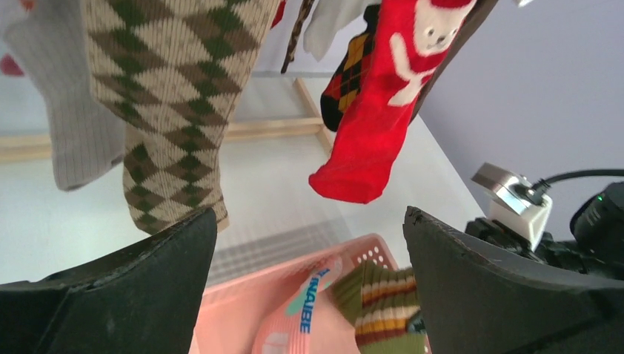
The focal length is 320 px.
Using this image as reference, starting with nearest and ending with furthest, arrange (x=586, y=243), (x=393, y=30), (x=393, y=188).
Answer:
1. (x=393, y=30)
2. (x=586, y=243)
3. (x=393, y=188)

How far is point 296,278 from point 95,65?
39.0cm

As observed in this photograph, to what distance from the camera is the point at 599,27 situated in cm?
57.7

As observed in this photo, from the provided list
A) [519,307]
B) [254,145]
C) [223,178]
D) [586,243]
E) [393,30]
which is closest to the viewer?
[519,307]

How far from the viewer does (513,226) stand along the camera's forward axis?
0.283m

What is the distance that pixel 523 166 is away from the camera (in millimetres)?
718

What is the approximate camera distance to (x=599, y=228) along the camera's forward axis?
274 millimetres

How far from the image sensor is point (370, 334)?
0.312m

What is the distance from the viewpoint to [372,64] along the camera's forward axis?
20.2 cm

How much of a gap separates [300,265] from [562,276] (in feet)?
1.243

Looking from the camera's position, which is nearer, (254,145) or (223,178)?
(223,178)

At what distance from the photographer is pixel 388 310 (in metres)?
0.313

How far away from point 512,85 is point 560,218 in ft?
1.010

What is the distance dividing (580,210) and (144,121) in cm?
37.5

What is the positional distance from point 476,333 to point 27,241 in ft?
1.575

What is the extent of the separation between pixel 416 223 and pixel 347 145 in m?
0.132

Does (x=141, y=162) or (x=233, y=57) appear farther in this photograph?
(x=141, y=162)

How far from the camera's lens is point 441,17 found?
180mm

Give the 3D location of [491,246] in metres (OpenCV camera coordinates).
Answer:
(0.054, 0.021, 0.095)

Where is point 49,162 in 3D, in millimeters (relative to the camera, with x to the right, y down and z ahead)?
(-356, -19, 427)

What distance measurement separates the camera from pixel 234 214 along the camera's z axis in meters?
0.501

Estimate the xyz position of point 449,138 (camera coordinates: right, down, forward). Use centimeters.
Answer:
(37.0, -10.4, 85.5)

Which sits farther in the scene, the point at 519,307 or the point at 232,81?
the point at 232,81
